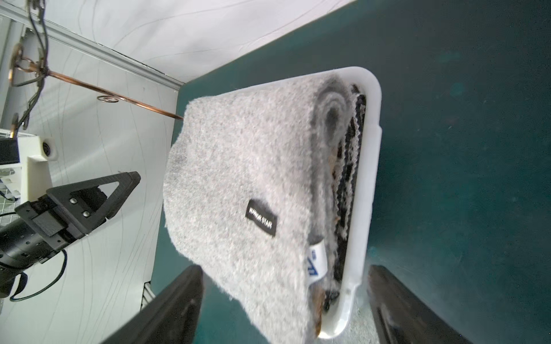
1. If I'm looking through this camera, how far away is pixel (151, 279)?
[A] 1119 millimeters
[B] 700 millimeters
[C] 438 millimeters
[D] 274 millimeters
B
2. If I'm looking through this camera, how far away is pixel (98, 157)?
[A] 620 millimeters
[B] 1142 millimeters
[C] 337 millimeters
A
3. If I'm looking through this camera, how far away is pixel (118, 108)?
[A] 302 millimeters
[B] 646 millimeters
B
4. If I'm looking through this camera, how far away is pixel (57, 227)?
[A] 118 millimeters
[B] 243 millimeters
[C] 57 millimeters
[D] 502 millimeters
B
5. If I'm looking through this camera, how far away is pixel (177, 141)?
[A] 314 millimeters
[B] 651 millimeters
A
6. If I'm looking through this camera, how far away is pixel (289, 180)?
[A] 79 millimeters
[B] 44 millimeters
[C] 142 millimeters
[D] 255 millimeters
C
